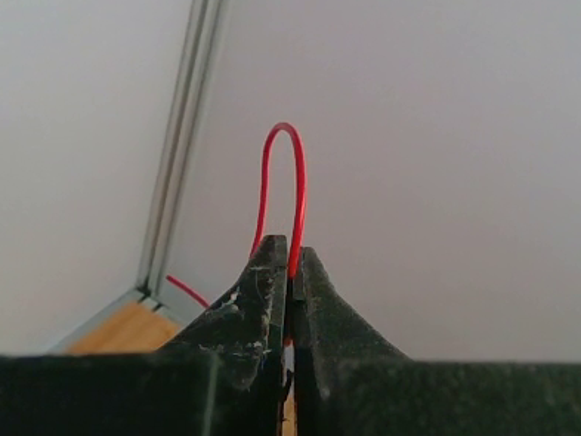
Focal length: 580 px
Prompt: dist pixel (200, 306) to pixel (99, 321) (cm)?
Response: 16.7 centimetres

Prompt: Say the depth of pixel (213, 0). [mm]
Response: 757 millimetres

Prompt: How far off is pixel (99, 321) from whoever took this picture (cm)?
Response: 87.1 centimetres

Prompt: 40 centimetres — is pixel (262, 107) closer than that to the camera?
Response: no

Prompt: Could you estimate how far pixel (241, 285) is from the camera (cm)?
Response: 11.0 centimetres

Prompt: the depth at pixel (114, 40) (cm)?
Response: 65.0 centimetres

